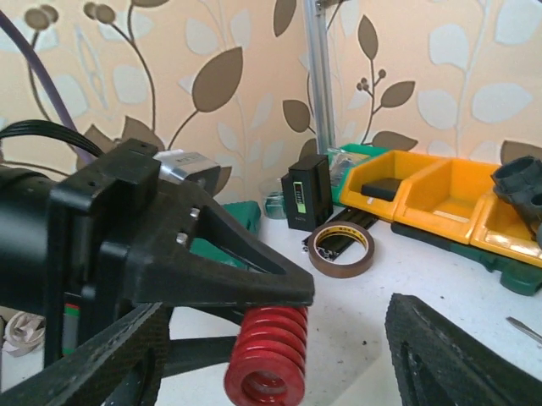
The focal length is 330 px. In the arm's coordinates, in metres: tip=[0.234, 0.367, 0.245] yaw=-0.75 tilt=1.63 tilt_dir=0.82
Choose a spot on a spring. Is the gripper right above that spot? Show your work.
Spring: pixel (266, 370)
Going straight down, the gripper lands: below the image
Error right in the image ≈ -0.009 m
Error up in the image ≈ 0.016 m
Image right, in the arm's axes = (cos(yaw), sin(yaw)) = (cos(-0.75), sin(-0.75)) = (0.732, -0.682)
Image up, in the arm's axes = (-sin(yaw), cos(yaw)) = (0.682, 0.732)
Move = error right × image right + error up × image up = -0.009 × (0.732, -0.682) + 0.016 × (0.682, 0.732) = (0.004, 0.018) m
Goal = tip + move = (0.234, 0.367) + (0.004, 0.018) = (0.238, 0.385) m
Distance to move = √(0.004² + 0.018²) = 0.018 m
Lined up (within 0.02 m)? 0.018 < 0.02, so yes
